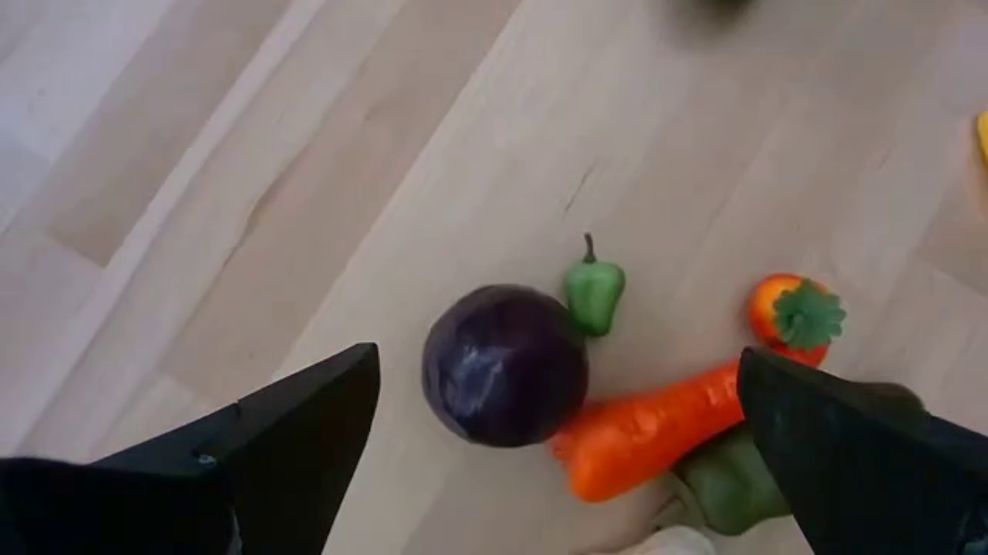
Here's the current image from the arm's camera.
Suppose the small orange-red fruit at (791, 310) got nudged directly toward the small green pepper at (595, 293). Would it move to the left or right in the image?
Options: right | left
left
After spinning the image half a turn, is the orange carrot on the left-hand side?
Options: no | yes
yes
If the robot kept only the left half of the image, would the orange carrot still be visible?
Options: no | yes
no
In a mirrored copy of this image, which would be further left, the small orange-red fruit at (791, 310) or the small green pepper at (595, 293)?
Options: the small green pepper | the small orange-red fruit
the small orange-red fruit
